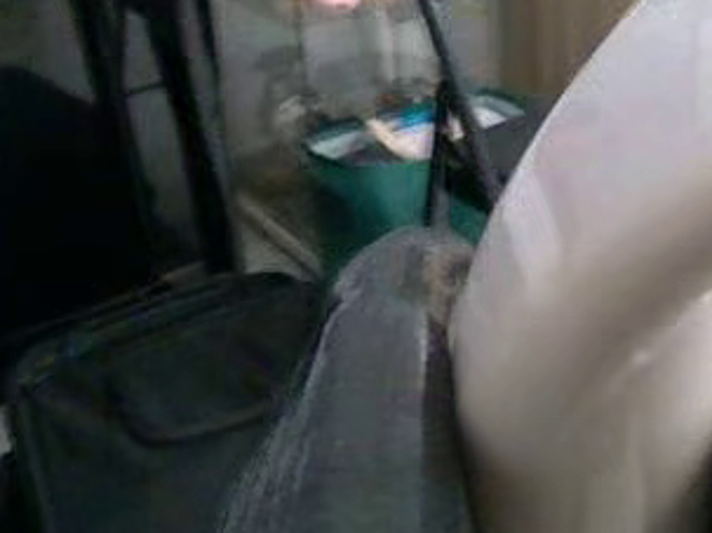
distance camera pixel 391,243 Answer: Roughly 0.082 m
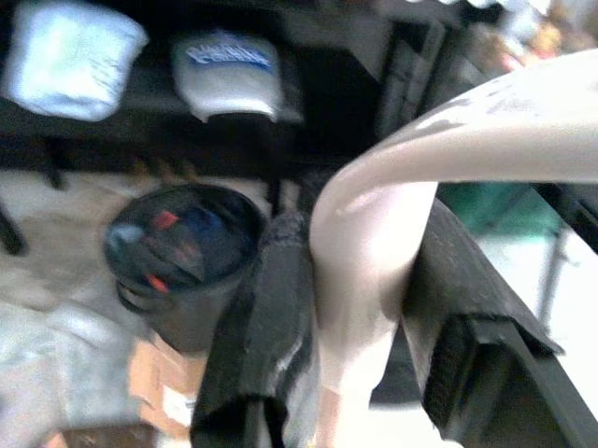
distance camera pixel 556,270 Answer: Roughly 0.690 m
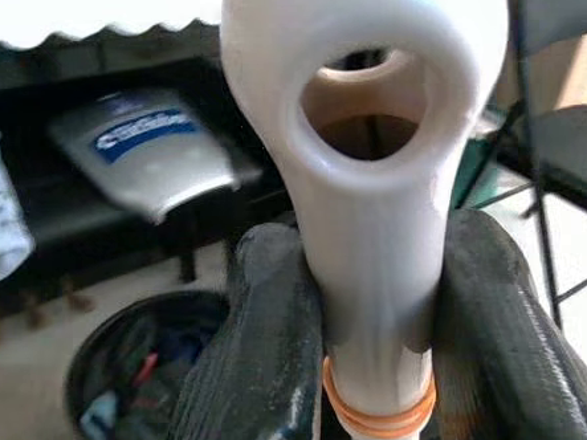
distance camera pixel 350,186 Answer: Roughly 0.065 m
